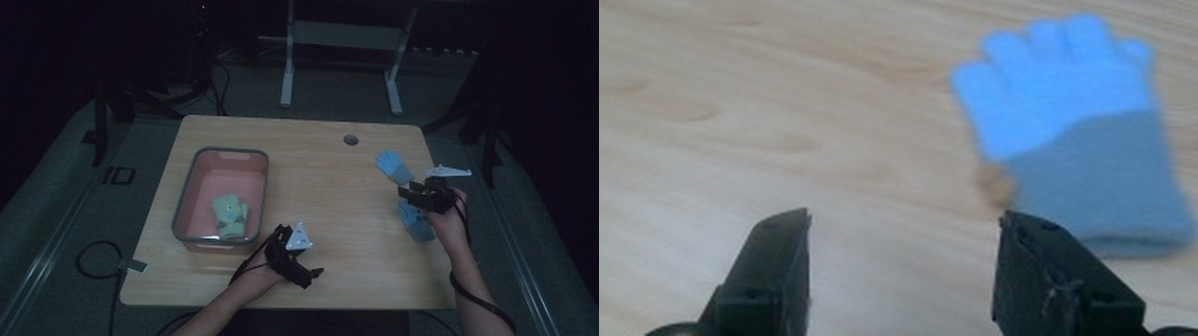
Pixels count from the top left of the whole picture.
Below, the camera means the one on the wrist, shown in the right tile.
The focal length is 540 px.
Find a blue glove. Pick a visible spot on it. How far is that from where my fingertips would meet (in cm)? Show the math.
Where the fingertips would meet: at (893, 263), depth ≈ 11.2 cm
Blue glove: at (1074, 131), depth ≈ 20.6 cm
Ahead = object depth - fingertip depth = 20.6 - 11.2 = 9.4 cm
Right of the fingertips ≈ 7.8 cm
Down from the fingertips ≈ -4.5 cm
Distance = √(ahead² + right² + down²) = √(9.4² + 7.8² + (-4.5)²) = 13.0 cm
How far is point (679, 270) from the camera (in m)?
0.196
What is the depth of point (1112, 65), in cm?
22.6
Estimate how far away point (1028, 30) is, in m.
0.252
